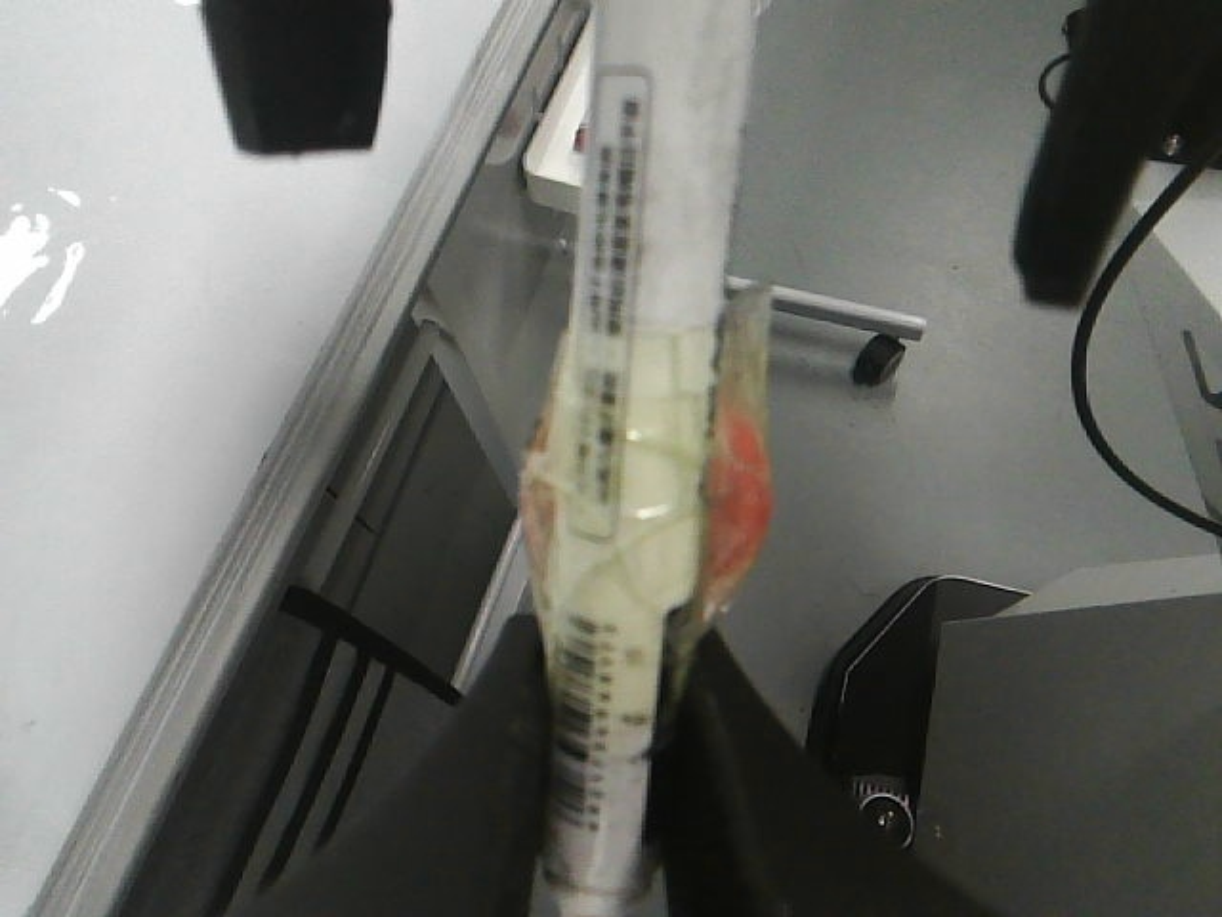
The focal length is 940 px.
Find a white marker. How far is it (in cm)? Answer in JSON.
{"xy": [640, 383], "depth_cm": 8.7}
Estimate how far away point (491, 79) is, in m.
0.352
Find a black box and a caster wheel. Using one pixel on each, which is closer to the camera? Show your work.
Black box: at (1070, 747), depth ≈ 61.8 cm
Caster wheel: at (879, 352), depth ≈ 117.3 cm
Comparison: 61.8 < 117.3
Closer: black box
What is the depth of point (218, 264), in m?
0.280
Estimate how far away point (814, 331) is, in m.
1.233
